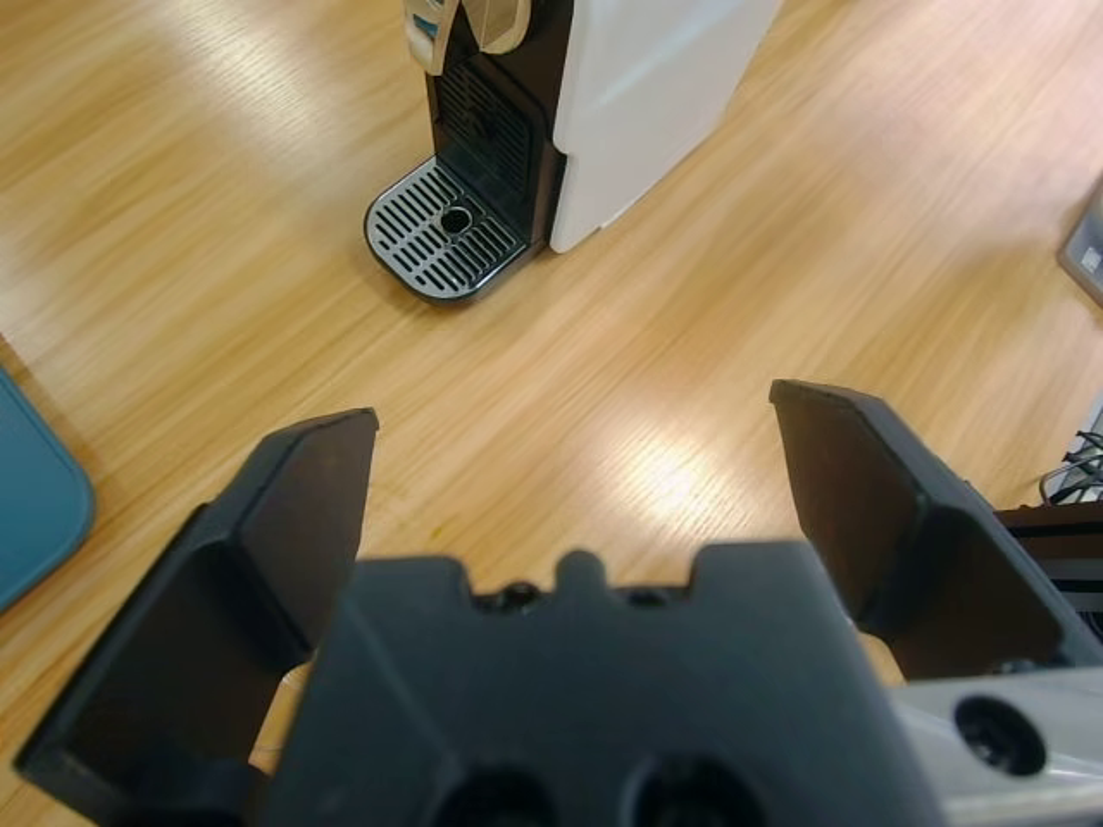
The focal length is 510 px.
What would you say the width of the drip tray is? 85 mm
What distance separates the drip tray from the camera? 312 mm
